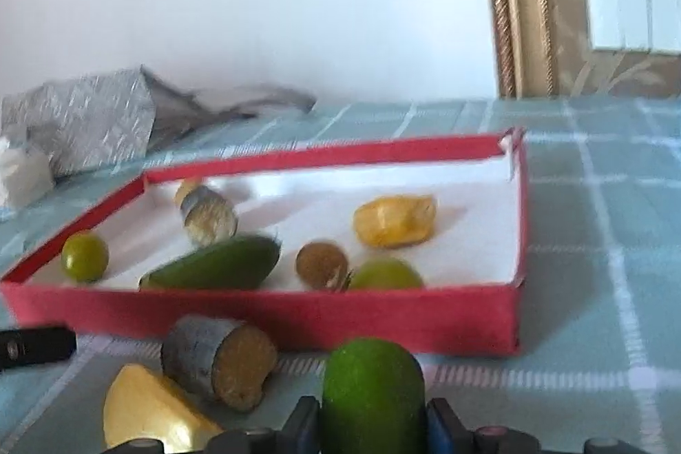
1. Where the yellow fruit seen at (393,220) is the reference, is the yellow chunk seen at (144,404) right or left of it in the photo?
left
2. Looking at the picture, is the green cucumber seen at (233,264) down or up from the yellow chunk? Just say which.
up
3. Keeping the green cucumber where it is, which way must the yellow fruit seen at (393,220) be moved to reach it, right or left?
left
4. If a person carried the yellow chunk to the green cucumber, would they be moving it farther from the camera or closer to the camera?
farther
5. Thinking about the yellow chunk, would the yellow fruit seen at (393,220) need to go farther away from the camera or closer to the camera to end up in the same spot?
closer
